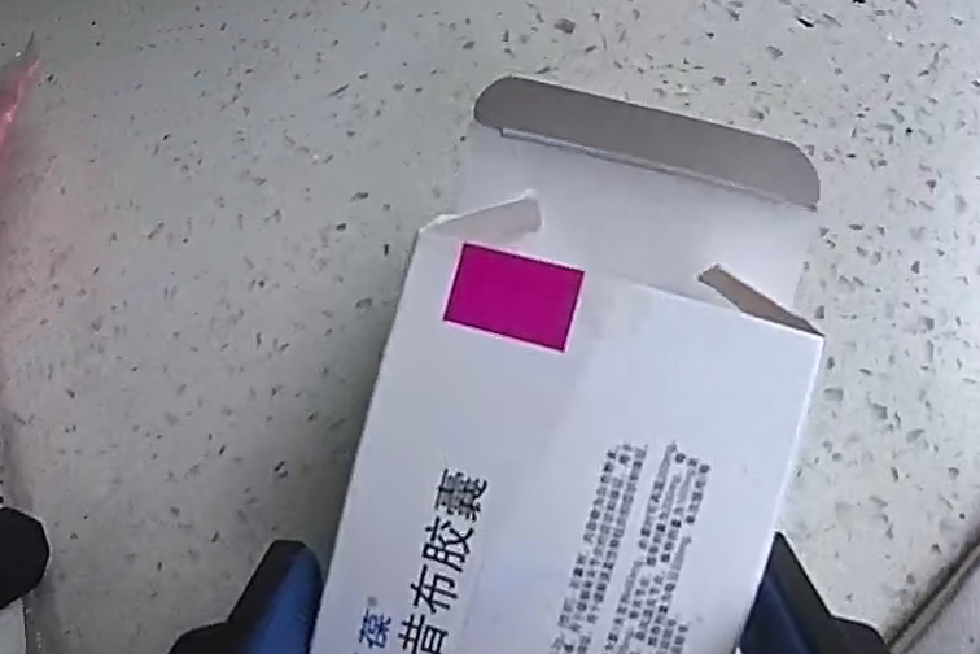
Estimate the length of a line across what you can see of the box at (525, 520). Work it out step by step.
Real size ~ 5.4 cm
Endpoints: (352, 472), (756, 584)
Apparent size = sqrt((756 - 352)**2 + (584 - 472)**2) = 419 px
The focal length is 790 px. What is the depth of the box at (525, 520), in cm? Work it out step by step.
Depth = focal length * real size / apparent size = 790 * 5.4 / 419 = 10.2 cm
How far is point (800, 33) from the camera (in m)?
0.144
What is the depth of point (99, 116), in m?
0.180
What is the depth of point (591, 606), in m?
0.093
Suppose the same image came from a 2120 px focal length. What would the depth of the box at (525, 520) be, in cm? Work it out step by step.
Depth = focal length * real size / apparent size = 2120 * 5.4 / 419 = 27.3 cm
